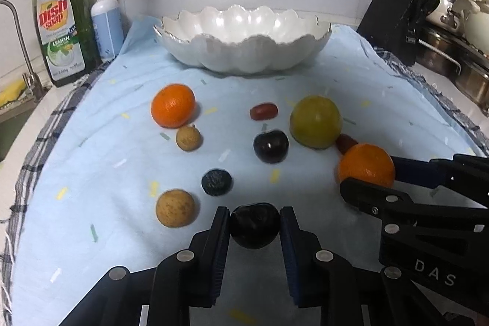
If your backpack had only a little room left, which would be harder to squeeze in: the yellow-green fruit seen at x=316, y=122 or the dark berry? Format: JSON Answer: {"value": "the yellow-green fruit"}
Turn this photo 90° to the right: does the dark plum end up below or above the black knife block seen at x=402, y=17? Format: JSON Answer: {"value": "above"}
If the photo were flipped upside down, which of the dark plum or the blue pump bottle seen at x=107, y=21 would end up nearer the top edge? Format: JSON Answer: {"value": "the dark plum"}
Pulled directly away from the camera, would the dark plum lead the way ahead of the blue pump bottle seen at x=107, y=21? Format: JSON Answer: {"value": "no"}
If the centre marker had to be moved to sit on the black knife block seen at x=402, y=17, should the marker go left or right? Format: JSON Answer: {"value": "right"}
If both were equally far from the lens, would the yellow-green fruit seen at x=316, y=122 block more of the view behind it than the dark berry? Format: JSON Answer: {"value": "yes"}
